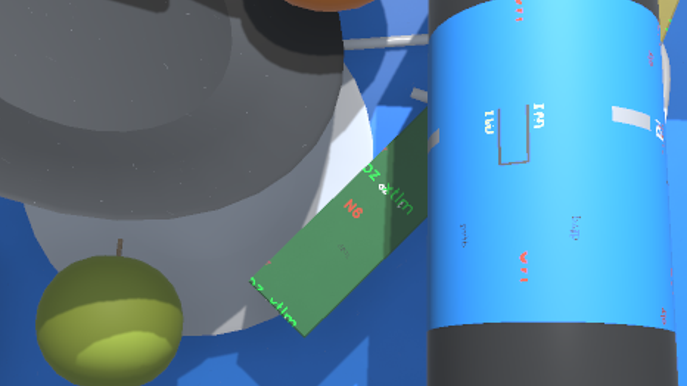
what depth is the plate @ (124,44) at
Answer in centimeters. Roughly 41.5 centimeters from the viewpoint.
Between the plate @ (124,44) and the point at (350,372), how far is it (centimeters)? My estimate is 20.9 centimeters.
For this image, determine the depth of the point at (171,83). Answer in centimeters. 41.7 centimeters from the camera.
